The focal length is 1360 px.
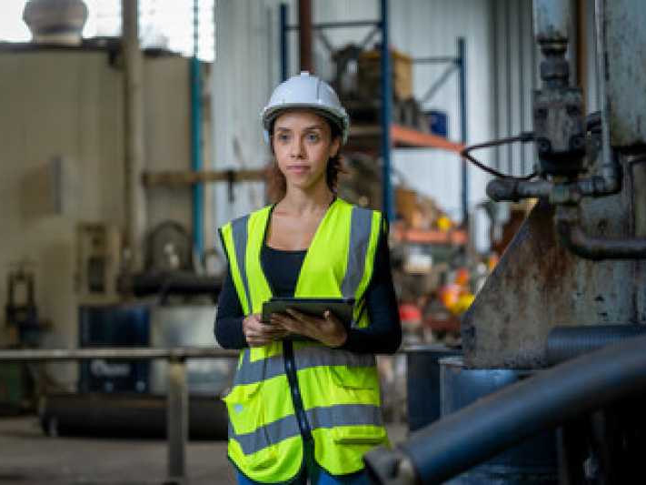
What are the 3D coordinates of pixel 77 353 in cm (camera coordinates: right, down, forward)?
(-141, 64, 782)

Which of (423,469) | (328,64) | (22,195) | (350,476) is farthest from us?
(328,64)

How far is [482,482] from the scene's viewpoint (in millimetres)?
3827

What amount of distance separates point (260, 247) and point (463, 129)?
17042mm

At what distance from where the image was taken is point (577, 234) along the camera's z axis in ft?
9.42

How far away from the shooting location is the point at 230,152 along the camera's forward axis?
15.6 meters

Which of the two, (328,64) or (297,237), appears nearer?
(297,237)

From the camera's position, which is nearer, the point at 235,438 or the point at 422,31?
the point at 235,438

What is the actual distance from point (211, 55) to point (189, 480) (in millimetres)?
8609

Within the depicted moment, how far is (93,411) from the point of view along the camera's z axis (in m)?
10.8

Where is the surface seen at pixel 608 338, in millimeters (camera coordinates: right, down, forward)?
(434, 147, 2071)

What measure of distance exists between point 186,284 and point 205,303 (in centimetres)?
26

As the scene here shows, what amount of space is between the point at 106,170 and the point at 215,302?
3.10 m

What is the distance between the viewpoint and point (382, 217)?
294 cm

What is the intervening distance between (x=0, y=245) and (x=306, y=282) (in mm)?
12454

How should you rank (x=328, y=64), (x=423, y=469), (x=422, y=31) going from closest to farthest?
(x=423, y=469) → (x=328, y=64) → (x=422, y=31)

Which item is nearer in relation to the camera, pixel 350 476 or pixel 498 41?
pixel 350 476

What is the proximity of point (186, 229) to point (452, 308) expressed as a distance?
3.23m

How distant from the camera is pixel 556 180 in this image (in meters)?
2.78

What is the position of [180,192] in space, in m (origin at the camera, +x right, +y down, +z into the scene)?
(-1.55, -0.54, 14.80)

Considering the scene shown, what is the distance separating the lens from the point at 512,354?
3526mm

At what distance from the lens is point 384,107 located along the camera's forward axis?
604 inches

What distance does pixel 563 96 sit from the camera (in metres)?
2.74
